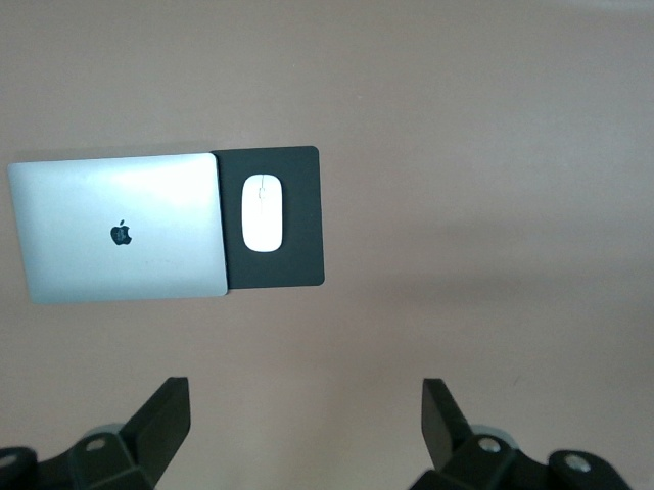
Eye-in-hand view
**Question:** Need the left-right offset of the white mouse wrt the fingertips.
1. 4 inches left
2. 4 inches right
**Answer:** 1

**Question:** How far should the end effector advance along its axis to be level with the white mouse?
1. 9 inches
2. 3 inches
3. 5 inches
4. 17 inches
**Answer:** 4

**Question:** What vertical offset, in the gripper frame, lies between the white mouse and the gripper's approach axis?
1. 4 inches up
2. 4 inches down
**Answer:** 1

